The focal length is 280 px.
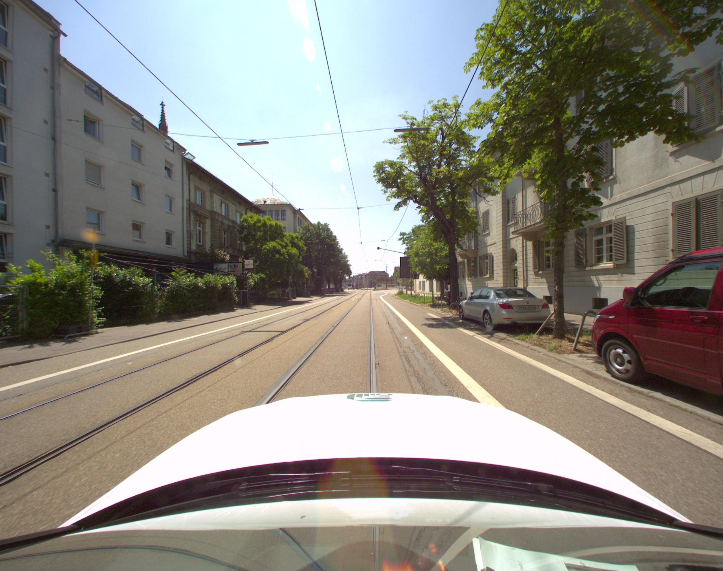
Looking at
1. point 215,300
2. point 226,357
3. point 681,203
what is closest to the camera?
point 226,357

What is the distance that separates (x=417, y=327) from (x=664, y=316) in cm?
747

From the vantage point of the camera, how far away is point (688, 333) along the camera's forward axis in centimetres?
339

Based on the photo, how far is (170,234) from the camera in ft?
79.9

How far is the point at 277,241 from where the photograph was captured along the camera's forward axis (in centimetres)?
3111

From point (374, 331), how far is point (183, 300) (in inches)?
494

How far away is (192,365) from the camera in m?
5.81

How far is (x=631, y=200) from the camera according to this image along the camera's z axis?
9758mm

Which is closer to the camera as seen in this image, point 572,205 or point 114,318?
point 572,205

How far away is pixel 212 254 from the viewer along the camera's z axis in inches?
995

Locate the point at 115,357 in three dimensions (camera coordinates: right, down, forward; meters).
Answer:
(-5.89, 1.71, 6.83)

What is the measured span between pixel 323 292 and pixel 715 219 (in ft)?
189

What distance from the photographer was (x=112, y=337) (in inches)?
410

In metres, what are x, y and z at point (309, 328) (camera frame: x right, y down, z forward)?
(-1.95, 1.61, 10.59)

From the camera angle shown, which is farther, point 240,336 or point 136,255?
point 136,255

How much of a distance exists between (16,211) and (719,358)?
76.9 ft

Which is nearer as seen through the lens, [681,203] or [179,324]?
[681,203]

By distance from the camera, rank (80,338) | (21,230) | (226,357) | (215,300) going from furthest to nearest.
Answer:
(215,300), (21,230), (80,338), (226,357)

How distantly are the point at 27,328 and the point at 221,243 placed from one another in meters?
23.8

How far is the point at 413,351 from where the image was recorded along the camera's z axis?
21.8 feet

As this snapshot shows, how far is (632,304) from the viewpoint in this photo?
418 cm

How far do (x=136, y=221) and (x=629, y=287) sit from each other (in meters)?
26.5

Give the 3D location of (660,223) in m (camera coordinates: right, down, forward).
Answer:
(9.49, -1.95, 8.78)
